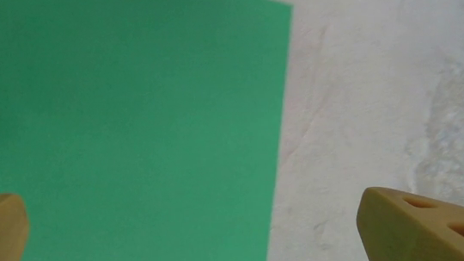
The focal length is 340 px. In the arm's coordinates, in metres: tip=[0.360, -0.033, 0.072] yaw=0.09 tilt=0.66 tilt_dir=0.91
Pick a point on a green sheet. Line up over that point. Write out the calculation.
Green sheet: pixel (104, 88)
Going straight down, the gripper lands at: (127, 164)
Error right in the image ≈ -0.011 m
Error up in the image ≈ 0.032 m
Image right, in the arm's axes = (cos(yaw), sin(yaw)) = (cos(0.09), sin(0.09)) = (0.996, 0.090)
Image up, in the arm's axes = (-sin(yaw), cos(yaw)) = (-0.090, 0.996)
Move = error right × image right + error up × image up = -0.011 × (0.996, 0.090) + 0.032 × (-0.090, 0.996) = (-0.014, 0.031) m
Target = tip + move = (0.360, -0.033) + (-0.014, 0.031) = (0.346, -0.002) m
Distance to move = √((-0.014)² + 0.031²) = 0.034 m
Already lined up (within 0.02 m)? 0.034 ≥ 0.02, so no
